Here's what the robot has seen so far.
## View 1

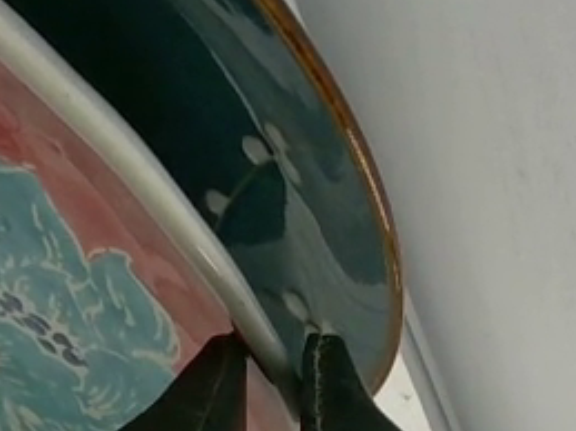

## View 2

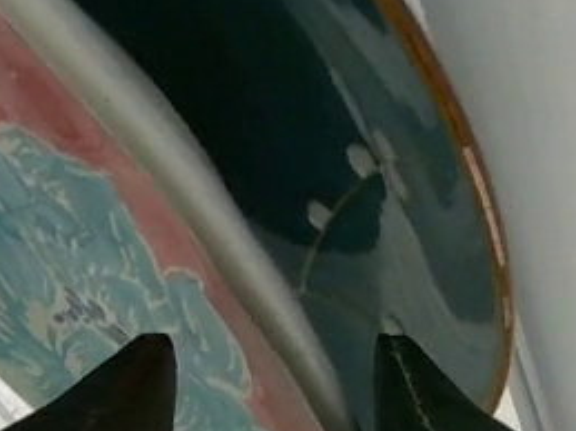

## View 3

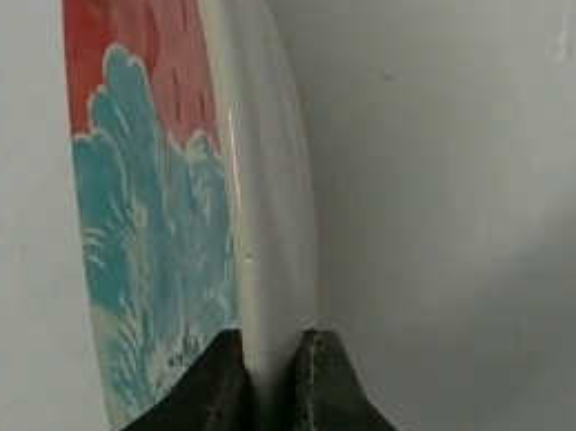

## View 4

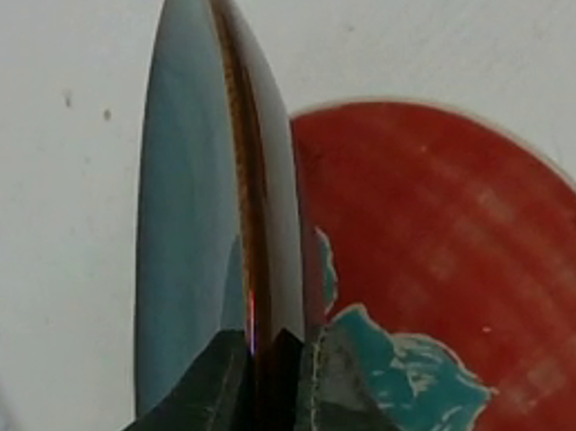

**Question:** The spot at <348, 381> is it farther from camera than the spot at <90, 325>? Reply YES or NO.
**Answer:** NO.

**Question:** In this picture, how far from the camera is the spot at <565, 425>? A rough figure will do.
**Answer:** Depth: 30 cm.

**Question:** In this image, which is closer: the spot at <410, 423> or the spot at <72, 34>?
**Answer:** The spot at <410, 423>, by the look of it.

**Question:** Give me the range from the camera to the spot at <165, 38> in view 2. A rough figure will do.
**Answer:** 13 cm from the camera.

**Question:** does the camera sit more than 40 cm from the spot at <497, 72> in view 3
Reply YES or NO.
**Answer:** NO.

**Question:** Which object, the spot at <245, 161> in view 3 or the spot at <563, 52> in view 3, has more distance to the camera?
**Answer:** Probably the spot at <563, 52> in view 3.

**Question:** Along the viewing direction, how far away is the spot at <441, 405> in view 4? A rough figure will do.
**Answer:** 33 cm or so.

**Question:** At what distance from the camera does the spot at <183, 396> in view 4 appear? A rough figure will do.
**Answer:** About 11 cm.

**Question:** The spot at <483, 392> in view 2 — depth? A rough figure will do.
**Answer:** 15 cm from the camera.

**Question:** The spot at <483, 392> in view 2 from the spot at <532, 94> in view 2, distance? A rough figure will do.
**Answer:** Roughly 33 cm in a straight line.

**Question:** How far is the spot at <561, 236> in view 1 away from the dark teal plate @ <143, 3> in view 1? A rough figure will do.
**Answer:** I get 43 cm.

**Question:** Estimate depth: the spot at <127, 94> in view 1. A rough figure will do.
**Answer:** The camera is 14 cm from the spot at <127, 94> in view 1.

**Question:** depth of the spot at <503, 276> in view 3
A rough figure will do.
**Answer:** Maybe 25 cm.

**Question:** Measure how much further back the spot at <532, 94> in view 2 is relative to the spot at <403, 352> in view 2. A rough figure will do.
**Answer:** That's about 33 cm.

